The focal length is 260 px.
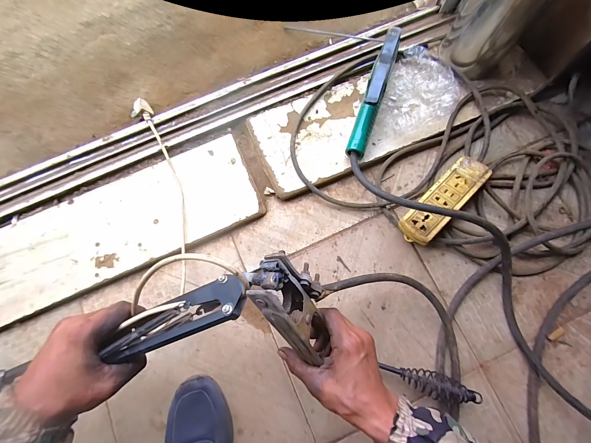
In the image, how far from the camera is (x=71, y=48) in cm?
52.6

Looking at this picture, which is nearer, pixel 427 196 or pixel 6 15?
pixel 427 196

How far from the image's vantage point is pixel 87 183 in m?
0.525

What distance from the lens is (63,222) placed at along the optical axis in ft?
1.685

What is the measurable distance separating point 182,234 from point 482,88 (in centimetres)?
67.3

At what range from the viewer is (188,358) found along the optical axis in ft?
1.513

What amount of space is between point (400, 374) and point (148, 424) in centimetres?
42.6

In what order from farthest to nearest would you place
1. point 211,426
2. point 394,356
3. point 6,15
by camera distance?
point 6,15
point 394,356
point 211,426

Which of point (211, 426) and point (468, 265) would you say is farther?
point (468, 265)

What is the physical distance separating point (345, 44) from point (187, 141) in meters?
0.398

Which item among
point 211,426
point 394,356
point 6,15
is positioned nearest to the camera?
point 211,426

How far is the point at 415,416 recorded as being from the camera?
0.283m

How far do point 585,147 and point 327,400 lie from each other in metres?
0.696

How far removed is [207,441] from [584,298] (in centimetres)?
68.7

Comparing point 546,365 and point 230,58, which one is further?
point 230,58

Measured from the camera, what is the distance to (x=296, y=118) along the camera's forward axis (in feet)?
1.776

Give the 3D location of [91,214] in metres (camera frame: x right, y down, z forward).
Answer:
(-0.399, -0.013, 0.515)

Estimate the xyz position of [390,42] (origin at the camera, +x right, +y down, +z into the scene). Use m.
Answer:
(0.183, -0.343, 0.505)

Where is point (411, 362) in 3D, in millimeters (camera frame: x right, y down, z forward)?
(200, 243, 455)

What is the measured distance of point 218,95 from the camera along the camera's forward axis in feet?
1.809

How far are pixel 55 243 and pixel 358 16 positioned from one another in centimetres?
78.6

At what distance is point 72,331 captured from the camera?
25.6 centimetres

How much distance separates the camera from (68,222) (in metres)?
0.515
